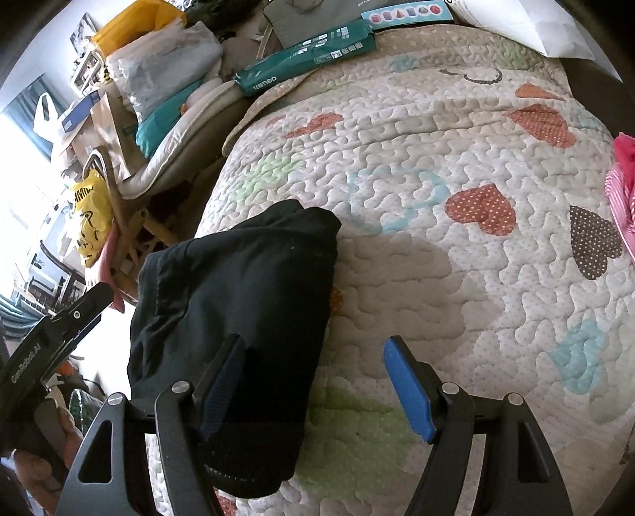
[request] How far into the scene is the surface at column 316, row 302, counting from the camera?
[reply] Somewhere near 145 millimeters.
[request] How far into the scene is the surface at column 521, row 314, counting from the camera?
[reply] Somewhere near 118 millimeters.
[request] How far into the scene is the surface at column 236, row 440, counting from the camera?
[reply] Somewhere near 97 millimeters.
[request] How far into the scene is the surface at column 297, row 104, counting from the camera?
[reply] Somewhere near 399 millimeters.
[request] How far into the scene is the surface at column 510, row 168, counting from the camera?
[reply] Somewhere near 163 millimeters.
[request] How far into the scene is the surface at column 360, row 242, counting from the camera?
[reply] Somewhere near 200 millimeters.
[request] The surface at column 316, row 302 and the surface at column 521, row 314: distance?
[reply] Straight line: 141 millimeters.
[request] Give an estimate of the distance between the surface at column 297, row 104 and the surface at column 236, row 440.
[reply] About 515 millimeters, straight-line.
